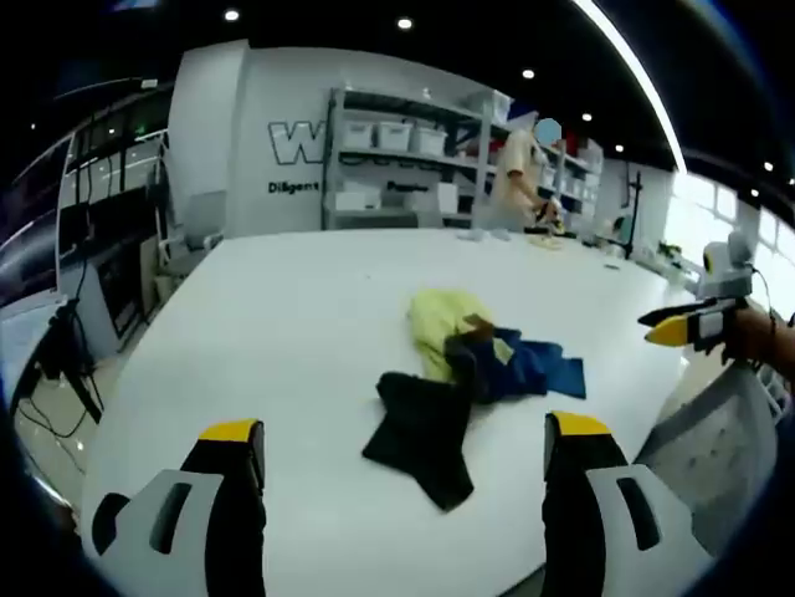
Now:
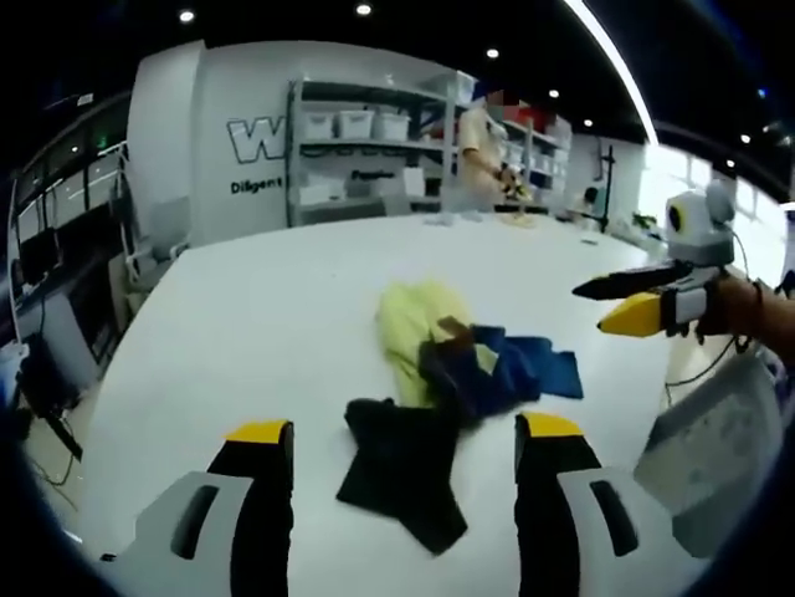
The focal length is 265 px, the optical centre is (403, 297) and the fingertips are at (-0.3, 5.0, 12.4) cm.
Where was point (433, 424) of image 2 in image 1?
[451, 397]
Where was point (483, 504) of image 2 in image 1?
[490, 470]
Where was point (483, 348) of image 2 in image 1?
[501, 343]
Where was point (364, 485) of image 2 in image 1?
[388, 446]
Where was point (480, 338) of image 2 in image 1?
[498, 335]
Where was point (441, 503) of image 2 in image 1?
[453, 466]
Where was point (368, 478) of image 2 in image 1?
[392, 438]
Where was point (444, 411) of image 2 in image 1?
[461, 389]
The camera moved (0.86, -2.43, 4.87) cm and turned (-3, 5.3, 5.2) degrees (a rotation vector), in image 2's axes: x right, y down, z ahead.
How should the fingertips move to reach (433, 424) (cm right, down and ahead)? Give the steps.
Match in image 1: (451, 397)
Lens distortion: too large to triangulate
Depth ≈ 18.6 cm
Right of the camera ≈ 2.3 cm
Down from the camera ≈ 9.8 cm
From the fingertips = (right, down, depth) − fingertips = (2.3, 9.8, 18.6) − (-0.3, 5.0, 12.4) = (2.6, 4.8, 6.2) cm
Between the fingers? no
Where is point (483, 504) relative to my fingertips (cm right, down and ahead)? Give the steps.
Match in image 1: (490, 470)
Lens distortion: too large to triangulate
Depth ≈ 15.6 cm
Right of the camera ≈ 6.4 cm
Down from the camera ≈ 16.5 cm
From the fingertips = (right, down, depth) − fingertips = (6.4, 16.5, 15.6) − (-0.3, 5.0, 12.4) = (6.7, 11.5, 3.2) cm
Between the fingers? no
